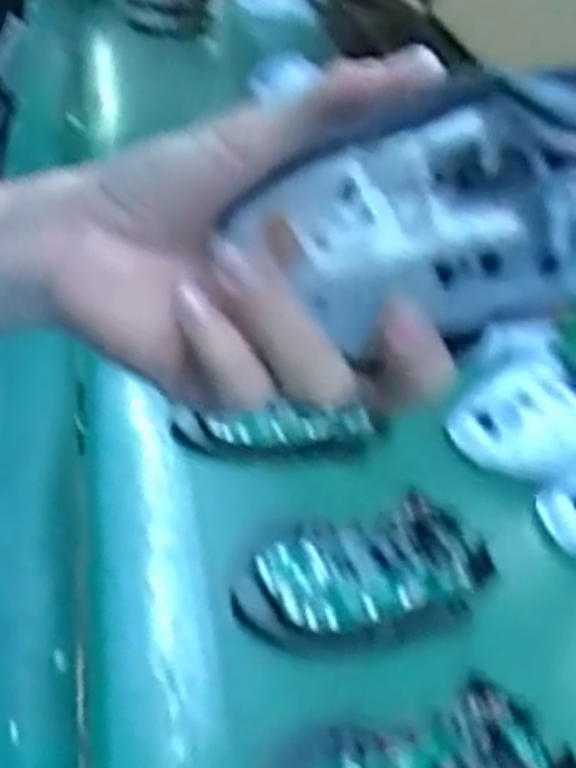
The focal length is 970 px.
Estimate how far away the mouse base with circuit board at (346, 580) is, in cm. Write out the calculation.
Edge pixels: (238, 618), (483, 539)
True size ≈ 10.8 cm
Size in the image = sqrt((483 - 238)^2 + (618 - 539)^2) = 257 px
Distance from the camera = focal length * true size / size in the image = 970 * 10.8 / 257 = 40.8 cm
